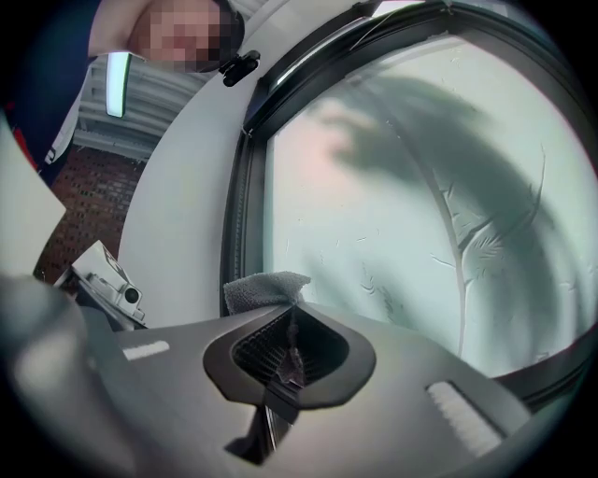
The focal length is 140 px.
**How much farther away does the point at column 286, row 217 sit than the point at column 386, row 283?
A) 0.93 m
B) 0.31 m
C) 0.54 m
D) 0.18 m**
D)

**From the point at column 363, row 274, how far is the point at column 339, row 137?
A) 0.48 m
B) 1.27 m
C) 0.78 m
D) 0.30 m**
D)

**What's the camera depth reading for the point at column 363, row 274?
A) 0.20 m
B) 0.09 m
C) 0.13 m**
A)

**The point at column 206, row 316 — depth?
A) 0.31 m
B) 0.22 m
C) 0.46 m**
A)

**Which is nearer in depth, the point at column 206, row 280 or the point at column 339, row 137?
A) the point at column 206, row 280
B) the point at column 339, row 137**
B)

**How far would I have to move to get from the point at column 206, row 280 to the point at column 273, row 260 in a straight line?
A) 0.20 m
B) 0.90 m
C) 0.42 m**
A)

